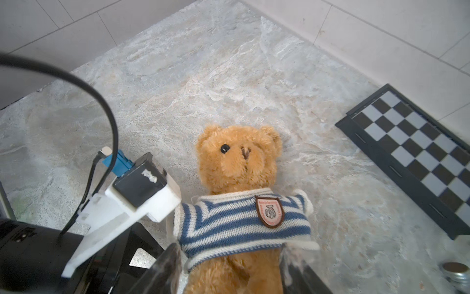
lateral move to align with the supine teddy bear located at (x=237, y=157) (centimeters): right: 1.8
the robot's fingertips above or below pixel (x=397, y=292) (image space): above
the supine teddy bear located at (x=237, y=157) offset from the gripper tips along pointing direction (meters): 0.136
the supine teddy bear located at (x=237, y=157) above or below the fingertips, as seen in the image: above
